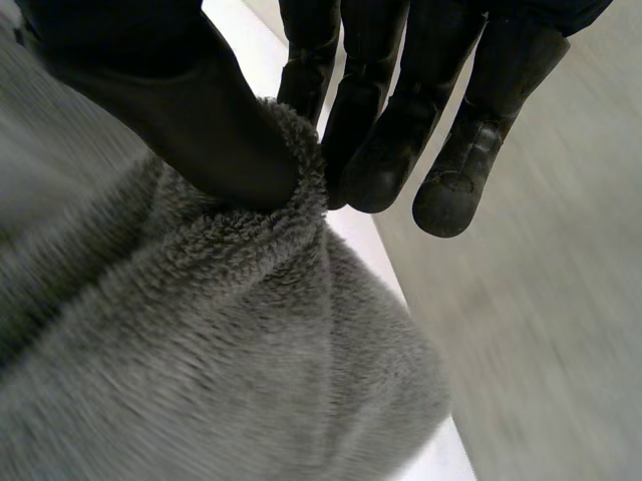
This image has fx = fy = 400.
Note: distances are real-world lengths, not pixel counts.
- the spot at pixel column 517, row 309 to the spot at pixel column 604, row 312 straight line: 0.10m
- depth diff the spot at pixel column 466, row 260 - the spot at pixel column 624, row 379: 0.12m
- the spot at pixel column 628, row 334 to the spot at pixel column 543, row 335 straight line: 0.09m
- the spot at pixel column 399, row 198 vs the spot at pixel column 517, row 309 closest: the spot at pixel column 517, row 309
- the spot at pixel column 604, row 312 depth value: 0.51m
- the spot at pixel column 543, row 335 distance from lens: 0.54m
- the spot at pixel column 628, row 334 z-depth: 0.49m
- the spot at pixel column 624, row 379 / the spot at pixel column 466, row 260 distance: 0.24m
